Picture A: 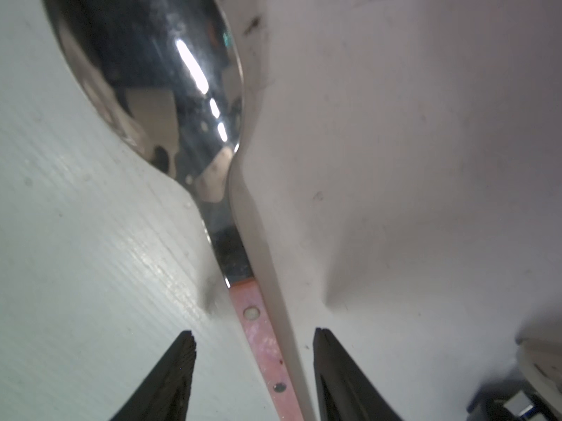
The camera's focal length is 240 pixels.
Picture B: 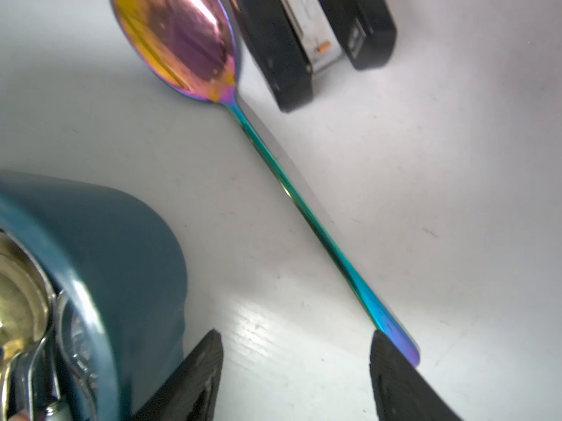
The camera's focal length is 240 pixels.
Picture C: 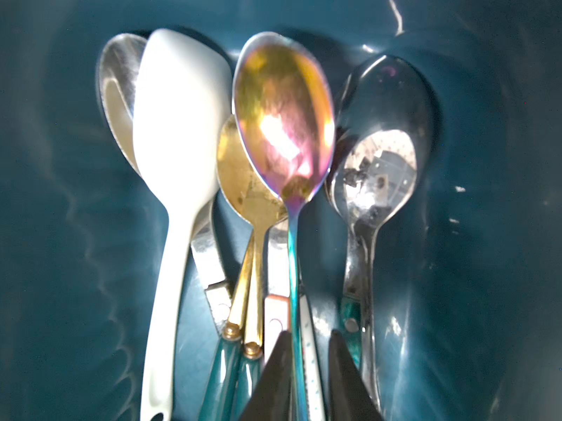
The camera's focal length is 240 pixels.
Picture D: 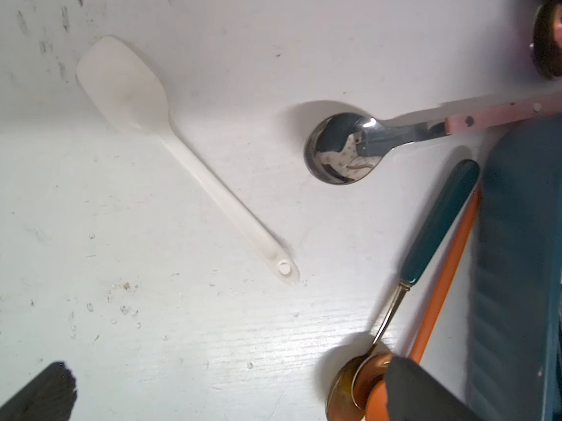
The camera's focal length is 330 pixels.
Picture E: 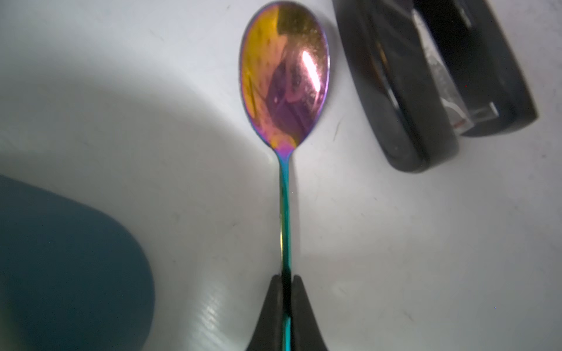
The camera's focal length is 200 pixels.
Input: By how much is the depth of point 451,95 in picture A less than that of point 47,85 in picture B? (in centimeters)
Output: 3 centimeters
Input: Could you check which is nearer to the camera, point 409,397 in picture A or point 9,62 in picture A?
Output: Point 9,62 in picture A
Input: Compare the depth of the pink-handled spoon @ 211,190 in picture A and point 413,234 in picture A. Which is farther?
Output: Point 413,234 in picture A
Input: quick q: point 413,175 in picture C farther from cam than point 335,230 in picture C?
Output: No
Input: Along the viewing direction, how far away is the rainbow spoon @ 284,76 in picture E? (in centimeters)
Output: 9 centimeters
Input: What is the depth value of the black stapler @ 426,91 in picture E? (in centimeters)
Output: 7 centimeters
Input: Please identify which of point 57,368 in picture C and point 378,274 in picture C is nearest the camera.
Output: Point 57,368 in picture C
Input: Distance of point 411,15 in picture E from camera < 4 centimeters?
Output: No
